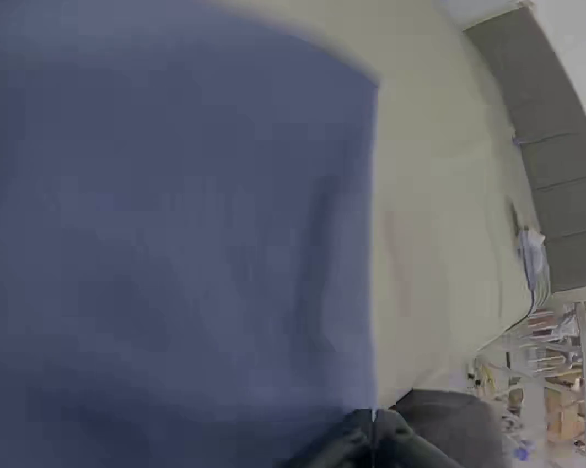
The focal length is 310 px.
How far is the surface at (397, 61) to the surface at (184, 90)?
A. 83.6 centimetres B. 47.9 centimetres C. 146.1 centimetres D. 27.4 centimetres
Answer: D
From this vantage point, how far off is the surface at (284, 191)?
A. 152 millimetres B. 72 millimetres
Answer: A
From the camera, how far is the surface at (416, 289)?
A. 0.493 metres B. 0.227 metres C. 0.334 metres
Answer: B
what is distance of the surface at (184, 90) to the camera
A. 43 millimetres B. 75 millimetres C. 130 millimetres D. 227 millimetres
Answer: C
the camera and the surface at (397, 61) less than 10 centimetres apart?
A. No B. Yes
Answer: A
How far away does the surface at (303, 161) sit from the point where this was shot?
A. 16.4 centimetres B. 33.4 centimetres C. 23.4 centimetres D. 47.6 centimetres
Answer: A
